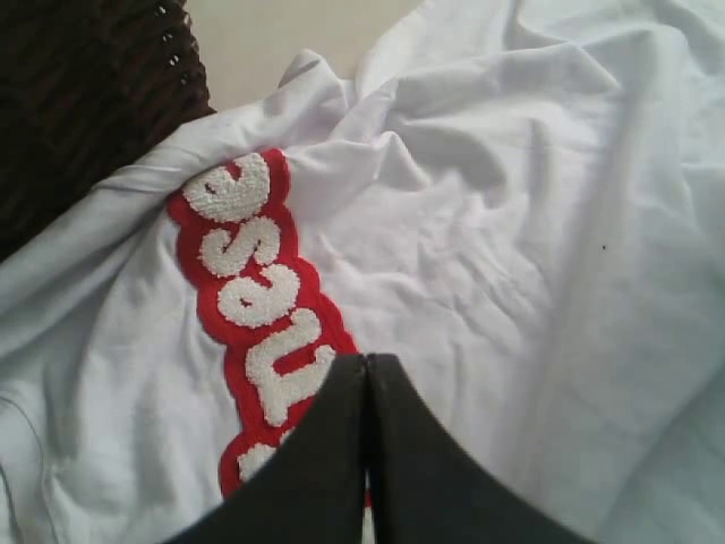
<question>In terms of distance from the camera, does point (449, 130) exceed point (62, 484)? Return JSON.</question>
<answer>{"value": true}</answer>
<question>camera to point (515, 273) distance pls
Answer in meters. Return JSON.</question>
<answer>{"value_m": 0.294}</answer>
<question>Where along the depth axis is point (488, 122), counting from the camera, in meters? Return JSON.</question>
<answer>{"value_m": 0.337}</answer>
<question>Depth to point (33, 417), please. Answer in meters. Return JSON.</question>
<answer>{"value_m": 0.249}</answer>
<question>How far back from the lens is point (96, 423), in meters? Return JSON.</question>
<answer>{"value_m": 0.246}</answer>
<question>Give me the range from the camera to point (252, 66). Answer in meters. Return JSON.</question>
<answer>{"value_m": 0.382}</answer>
